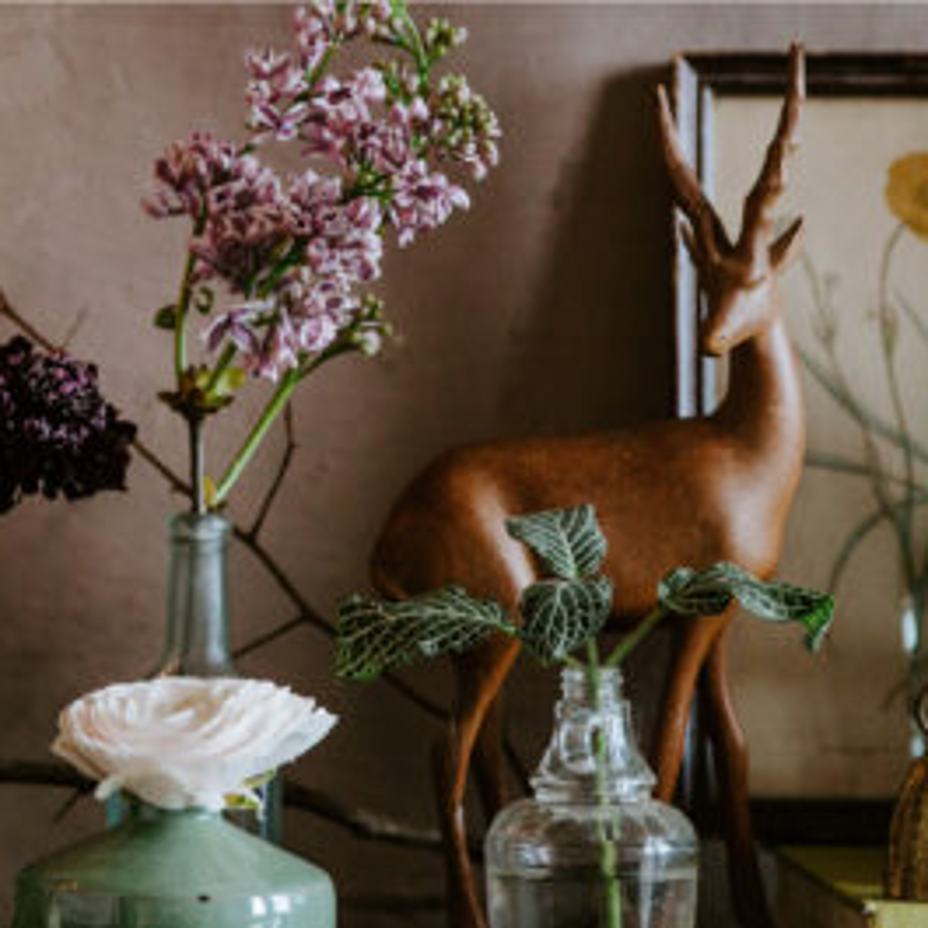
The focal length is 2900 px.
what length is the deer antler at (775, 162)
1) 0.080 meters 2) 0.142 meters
1)
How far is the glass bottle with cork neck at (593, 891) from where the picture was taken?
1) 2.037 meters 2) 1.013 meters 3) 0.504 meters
2)
